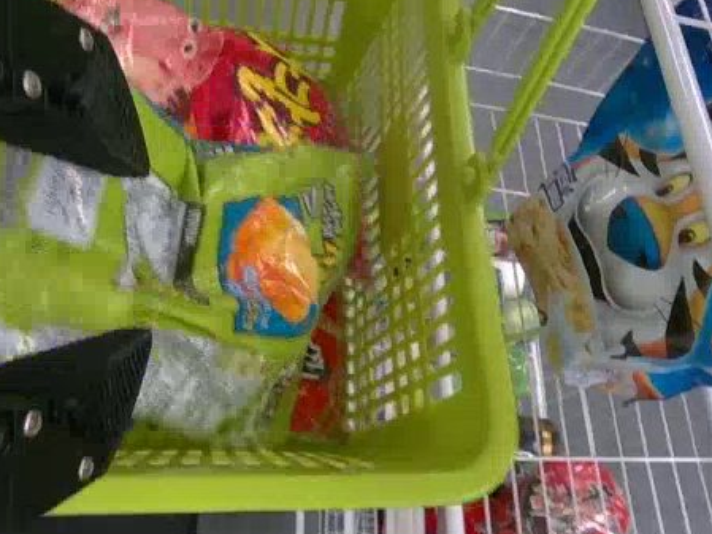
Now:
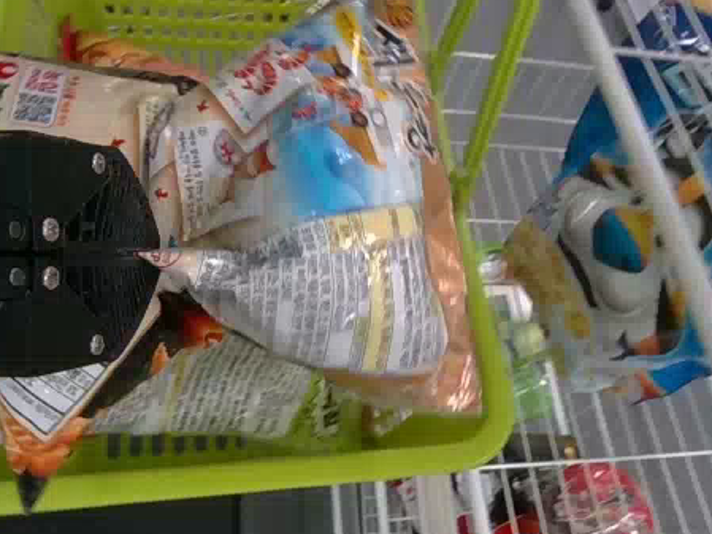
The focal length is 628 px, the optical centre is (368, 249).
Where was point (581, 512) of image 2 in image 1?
[556, 507]
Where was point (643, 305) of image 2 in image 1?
[655, 305]
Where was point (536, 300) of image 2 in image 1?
[536, 282]
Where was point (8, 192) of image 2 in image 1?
moved
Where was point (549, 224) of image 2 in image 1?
[562, 205]
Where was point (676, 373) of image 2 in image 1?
[678, 378]
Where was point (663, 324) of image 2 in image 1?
[675, 328]
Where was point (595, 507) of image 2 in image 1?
[572, 504]
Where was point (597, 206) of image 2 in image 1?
[617, 193]
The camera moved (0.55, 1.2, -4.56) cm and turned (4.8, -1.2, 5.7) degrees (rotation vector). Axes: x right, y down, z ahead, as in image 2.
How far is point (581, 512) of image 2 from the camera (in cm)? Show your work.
Same point in image 1: (556, 507)
Lens distortion: small
Without the rotation = (556, 507) rotated by (-4.8, 1.2, -5.7) degrees = (606, 551)
Parallax in y = 551 − 512 = 39 px
Pixels from centre = 551 − 249 = 302 px
Depth = (focal length × move down − pixels from centre × move ahead) ÷ parallax = (628 × 1.2 − 302 × (-4.56)) ÷ 39 = (753.6 − (-1377.12)) ÷ 39 = 2130.72 ÷ 39 = 54.6 cm
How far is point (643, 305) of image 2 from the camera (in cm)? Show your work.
Same point in image 1: (655, 305)
Lens distortion: small
Without the rotation = (655, 305) rotated by (-4.8, 1.2, -5.7) degrees = (681, 329)
Parallax in x = 681 − 643 = 38 px
Pixels from centre = 681 − 368 = 313 px
Depth = (focal length × move right − pixels from centre × move ahead) ÷ parallax = (628 × 0.55 − 313 × (-4.56)) ÷ 38 = (345.4 − (-1427.28)) ÷ 38 = 1772.68 ÷ 38 = 46.6 cm
